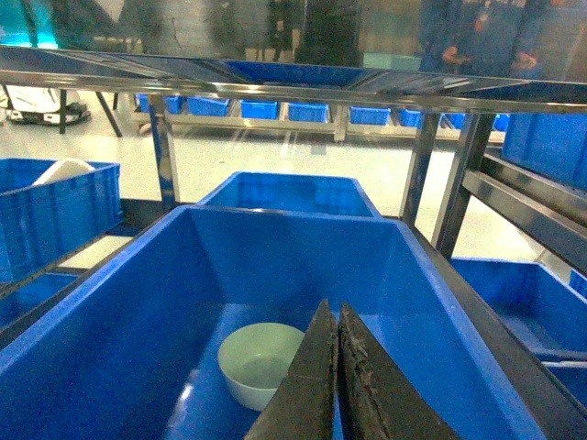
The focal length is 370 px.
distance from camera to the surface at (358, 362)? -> About 7.5 cm.
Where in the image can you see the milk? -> Milk not found.
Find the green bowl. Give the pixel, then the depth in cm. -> (261, 364), 48.4 cm
